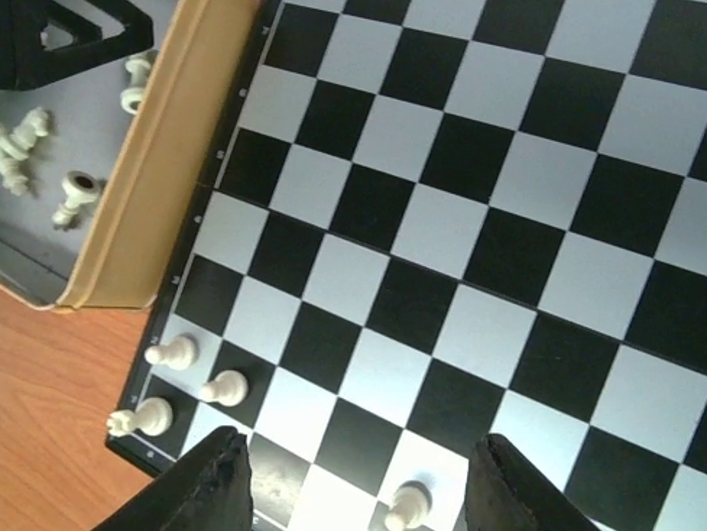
**Question:** Let me know whether the point at (701, 346) is farther from the camera than 490mm.
**Answer:** no

**Question:** I'd like the distance from the camera to the point at (532, 136). Answer in mm. Use a full sentence.
**Answer:** In camera coordinates, the point at (532, 136) has a depth of 222mm.

**Question:** Distance of the white pawn at pixel (406, 502) from the lens in mm? Use a full sentence.
**Answer:** The white pawn at pixel (406, 502) lies at roughly 219mm from the camera.

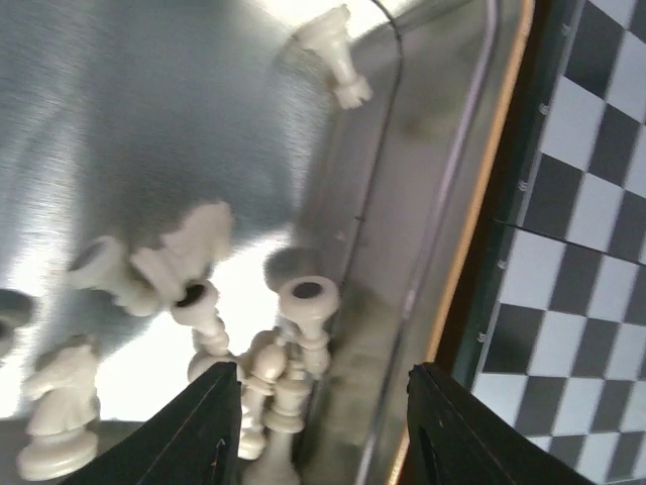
**Question:** Let me know whether the point at (131, 28) is farther from the camera than 140mm.
**Answer:** no

**Question:** I'd like the distance from the camera to the metal tin at pixel (150, 111). Answer in mm. Use a full sentence.
**Answer:** In camera coordinates, the metal tin at pixel (150, 111) has a depth of 112mm.

**Question:** Distance of the point at (590, 207) from the lens in mm? Use a full sentence.
**Answer:** The point at (590, 207) lies at roughly 181mm from the camera.

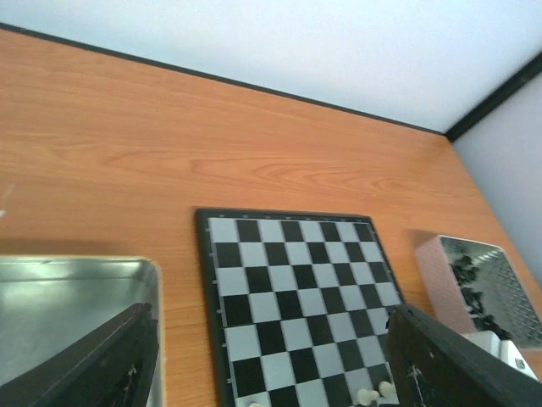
**Question:** Let me know whether the tin at pixel (67, 305) is farther from the camera than 700mm.
**Answer:** no

**Question:** I'd like the distance from the camera to the point at (207, 224). Answer in mm. Use a full sentence.
**Answer:** In camera coordinates, the point at (207, 224) has a depth of 394mm.

**Question:** Distance of the point at (378, 276) from the lens in mm? Use a full sentence.
**Answer:** The point at (378, 276) lies at roughly 464mm from the camera.

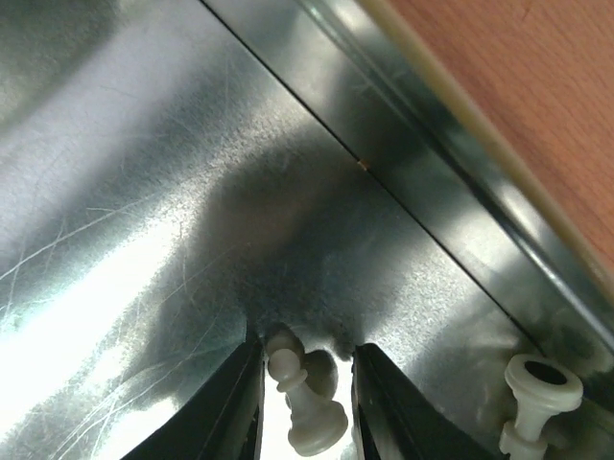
**Question:** Let me know whether the point at (368, 159) is farther from the camera than 200mm.
**Answer:** no

**Question:** I'd like the distance from the camera to the metal tin at pixel (144, 192). Answer in mm. Use a full sentence.
**Answer:** In camera coordinates, the metal tin at pixel (144, 192) has a depth of 90mm.

**Question:** Distance of the point at (548, 354) from the lens in mm? Use a full sentence.
**Answer:** The point at (548, 354) lies at roughly 111mm from the camera.

